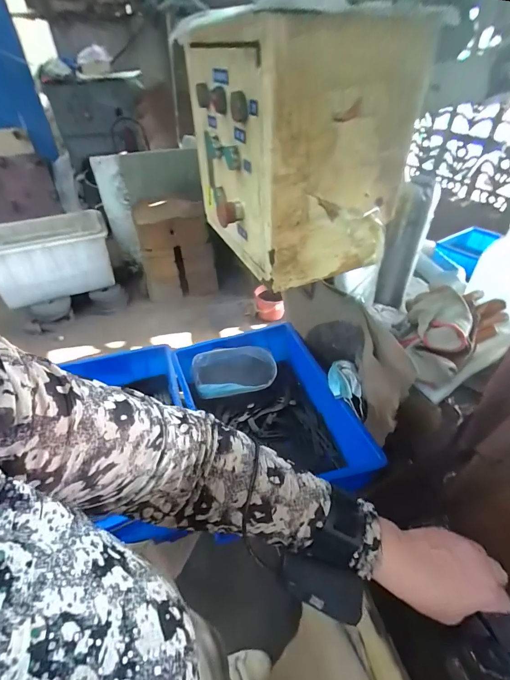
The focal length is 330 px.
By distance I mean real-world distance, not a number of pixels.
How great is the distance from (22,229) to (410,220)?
7.140 ft

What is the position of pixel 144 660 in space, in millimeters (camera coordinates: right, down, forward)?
(-51, 148, 158)

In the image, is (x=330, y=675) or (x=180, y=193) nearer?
(x=330, y=675)

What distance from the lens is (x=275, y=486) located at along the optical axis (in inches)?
11.53

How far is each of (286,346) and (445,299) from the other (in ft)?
1.172

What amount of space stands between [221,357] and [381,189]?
19.86 inches

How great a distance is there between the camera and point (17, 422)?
166 millimetres

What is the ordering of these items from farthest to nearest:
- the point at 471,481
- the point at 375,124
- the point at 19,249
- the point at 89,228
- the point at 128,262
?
the point at 128,262 > the point at 89,228 > the point at 19,249 > the point at 471,481 > the point at 375,124

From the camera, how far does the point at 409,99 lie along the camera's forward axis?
41.4cm

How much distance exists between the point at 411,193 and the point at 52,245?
77.24 inches

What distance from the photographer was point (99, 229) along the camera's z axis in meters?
1.998

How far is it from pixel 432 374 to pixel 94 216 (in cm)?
217.9

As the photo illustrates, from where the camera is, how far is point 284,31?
11.15 inches

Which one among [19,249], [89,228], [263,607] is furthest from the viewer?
[89,228]

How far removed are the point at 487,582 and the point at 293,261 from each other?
0.395 metres

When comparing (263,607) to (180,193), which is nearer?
(263,607)

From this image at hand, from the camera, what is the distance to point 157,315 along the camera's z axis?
216.7 cm

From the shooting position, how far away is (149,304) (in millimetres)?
2136

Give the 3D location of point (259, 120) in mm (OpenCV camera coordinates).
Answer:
(5, -246, 370)

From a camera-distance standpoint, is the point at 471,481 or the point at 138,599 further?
the point at 471,481

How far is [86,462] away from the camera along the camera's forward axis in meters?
0.197

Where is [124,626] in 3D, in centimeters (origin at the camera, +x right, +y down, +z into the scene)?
(-6.1, 13.5, 16.2)

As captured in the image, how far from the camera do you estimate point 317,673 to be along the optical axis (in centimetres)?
42.9
